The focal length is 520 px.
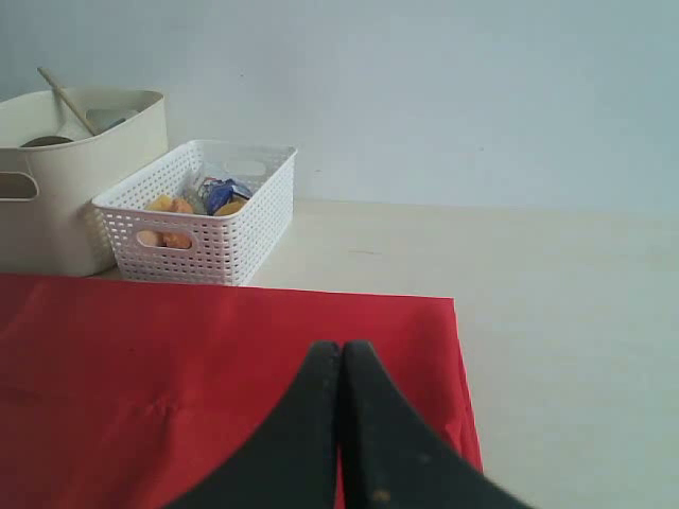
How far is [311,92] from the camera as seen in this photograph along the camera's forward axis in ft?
2.13

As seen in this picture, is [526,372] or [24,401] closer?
[24,401]

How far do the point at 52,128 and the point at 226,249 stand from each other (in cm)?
37.1

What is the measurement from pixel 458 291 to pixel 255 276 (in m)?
0.21

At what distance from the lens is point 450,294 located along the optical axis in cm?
51.3

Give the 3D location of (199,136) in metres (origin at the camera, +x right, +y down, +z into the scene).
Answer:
(-0.184, -0.131, 0.702)

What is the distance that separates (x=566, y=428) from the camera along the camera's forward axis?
0.37 metres

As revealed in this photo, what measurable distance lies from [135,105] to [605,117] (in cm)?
57.6

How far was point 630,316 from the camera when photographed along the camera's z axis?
0.48 metres

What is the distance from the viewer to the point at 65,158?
18.81 inches

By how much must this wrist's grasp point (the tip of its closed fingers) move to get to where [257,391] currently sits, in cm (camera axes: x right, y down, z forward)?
(-6.0, 8.2, 26.2)

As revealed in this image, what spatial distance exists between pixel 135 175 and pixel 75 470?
31.6 centimetres

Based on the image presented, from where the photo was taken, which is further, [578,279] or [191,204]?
[191,204]

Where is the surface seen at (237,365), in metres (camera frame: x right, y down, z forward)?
(-0.078, 0.102, 0.406)

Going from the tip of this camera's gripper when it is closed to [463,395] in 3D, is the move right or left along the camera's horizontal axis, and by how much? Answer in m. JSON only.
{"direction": "right", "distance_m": 0.088}

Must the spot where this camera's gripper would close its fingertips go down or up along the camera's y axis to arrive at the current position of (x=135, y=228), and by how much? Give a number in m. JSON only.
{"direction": "up", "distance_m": 0.039}

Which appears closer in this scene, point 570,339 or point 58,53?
point 570,339

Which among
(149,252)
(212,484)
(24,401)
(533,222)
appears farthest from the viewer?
(533,222)

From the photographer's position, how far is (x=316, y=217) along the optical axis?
667mm

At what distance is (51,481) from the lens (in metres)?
0.32

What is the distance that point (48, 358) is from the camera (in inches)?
16.17

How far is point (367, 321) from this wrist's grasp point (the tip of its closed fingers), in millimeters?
336

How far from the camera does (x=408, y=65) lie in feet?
2.02

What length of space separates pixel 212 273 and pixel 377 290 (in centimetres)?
16.1

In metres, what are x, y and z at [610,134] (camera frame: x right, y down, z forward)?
(0.321, -0.117, 0.621)

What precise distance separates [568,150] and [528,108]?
73mm

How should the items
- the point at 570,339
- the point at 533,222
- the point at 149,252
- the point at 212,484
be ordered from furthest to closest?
1. the point at 533,222
2. the point at 149,252
3. the point at 570,339
4. the point at 212,484
